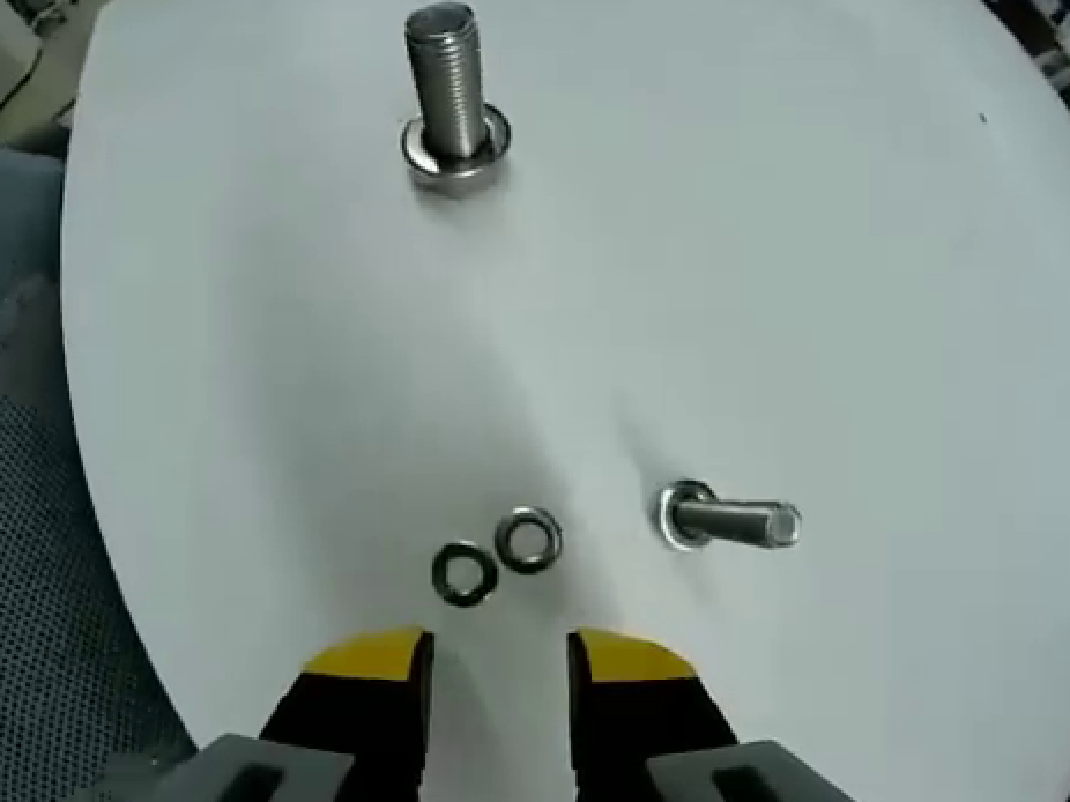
Could you tell me the width of the small washer at (x=528, y=565), in inches?
0.8 inches
Say the depth of the small washer at (x=528, y=565). Report lengths in inches.
It's 5.3 inches away.
